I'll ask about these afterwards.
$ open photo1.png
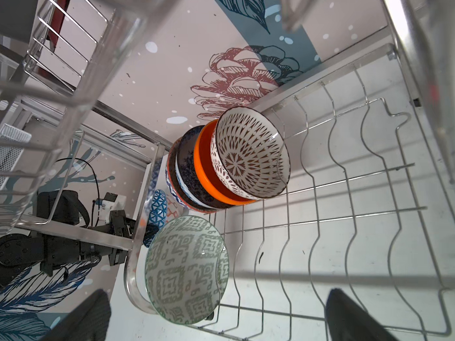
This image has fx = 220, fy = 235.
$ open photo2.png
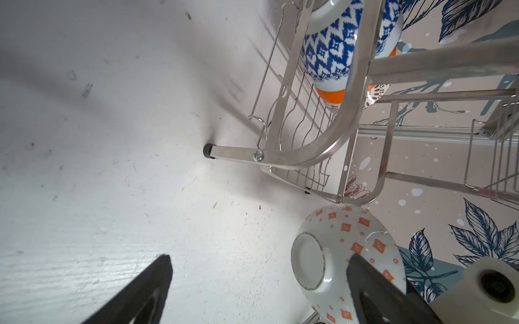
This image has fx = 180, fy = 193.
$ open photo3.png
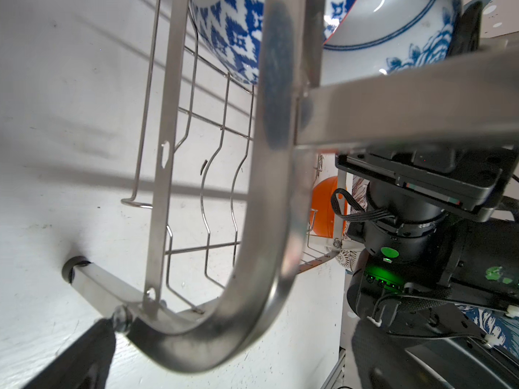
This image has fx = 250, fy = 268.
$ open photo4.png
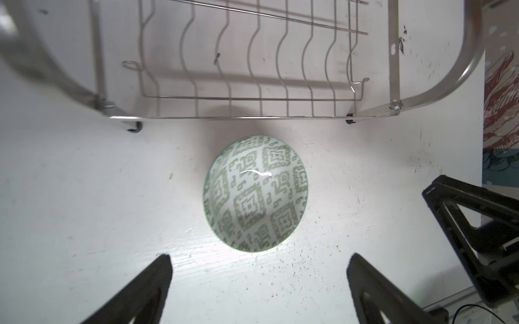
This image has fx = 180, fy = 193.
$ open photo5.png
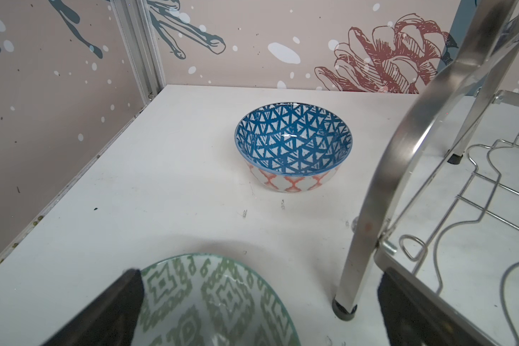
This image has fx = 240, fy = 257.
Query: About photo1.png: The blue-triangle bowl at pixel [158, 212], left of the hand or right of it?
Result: left
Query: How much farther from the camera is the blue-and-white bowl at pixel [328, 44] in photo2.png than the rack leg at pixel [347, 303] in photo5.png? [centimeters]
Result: 3.2 centimeters
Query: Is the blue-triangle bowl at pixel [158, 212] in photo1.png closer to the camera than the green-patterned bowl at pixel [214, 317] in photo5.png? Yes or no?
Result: no
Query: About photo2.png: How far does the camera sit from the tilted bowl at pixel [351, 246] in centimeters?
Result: 16.3 centimeters
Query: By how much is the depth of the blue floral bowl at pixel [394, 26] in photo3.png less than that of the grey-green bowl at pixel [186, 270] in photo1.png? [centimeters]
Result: 20.0 centimeters
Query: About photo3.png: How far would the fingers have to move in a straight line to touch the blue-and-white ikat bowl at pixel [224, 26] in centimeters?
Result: 13.4 centimeters
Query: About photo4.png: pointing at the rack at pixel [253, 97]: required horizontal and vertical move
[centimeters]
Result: left: 0.5 centimeters / up: 4.5 centimeters
